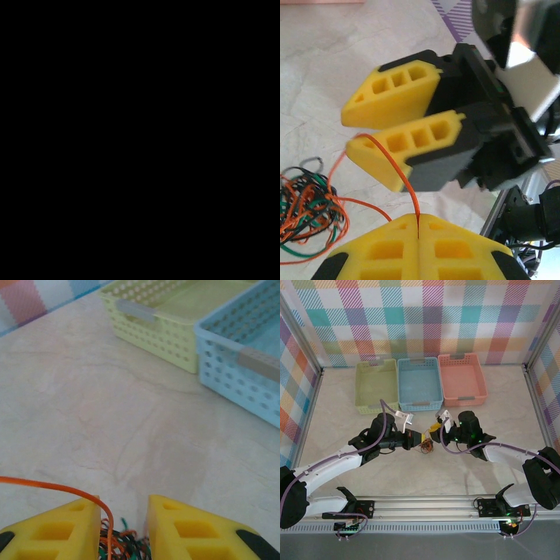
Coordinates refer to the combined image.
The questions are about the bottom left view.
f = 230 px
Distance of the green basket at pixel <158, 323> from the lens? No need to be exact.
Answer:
30 centimeters
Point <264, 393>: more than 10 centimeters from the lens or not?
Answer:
Yep
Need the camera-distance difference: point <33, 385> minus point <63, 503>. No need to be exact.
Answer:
14 centimeters
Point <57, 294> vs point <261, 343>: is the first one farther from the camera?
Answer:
Yep
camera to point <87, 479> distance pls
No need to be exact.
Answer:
25 centimeters
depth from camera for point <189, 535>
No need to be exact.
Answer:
7 centimeters
